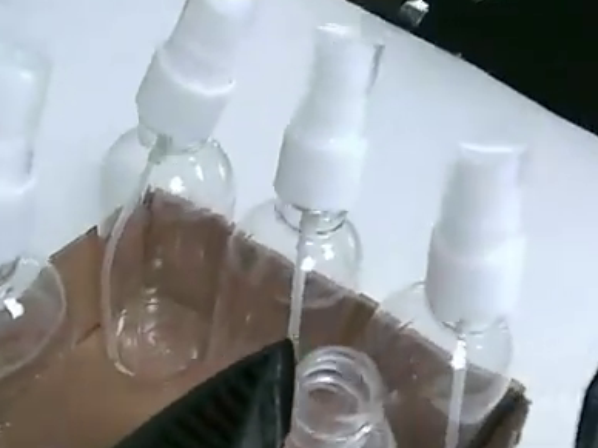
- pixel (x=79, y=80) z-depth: 42.8 cm
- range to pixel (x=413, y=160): 42.7 cm
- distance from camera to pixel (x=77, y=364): 28.6 cm
